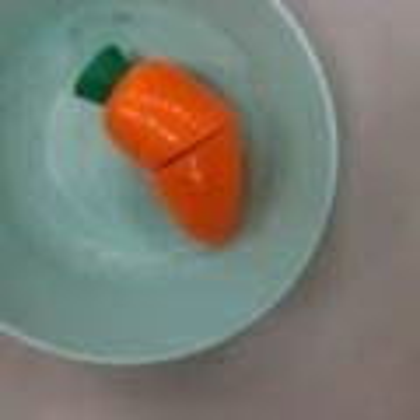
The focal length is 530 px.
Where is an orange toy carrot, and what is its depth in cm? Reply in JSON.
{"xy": [159, 117], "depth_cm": 16.6}
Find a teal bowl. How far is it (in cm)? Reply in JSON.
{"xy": [92, 267], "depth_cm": 20.2}
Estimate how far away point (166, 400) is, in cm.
23.0
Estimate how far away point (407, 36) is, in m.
0.192
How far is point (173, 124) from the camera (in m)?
0.166
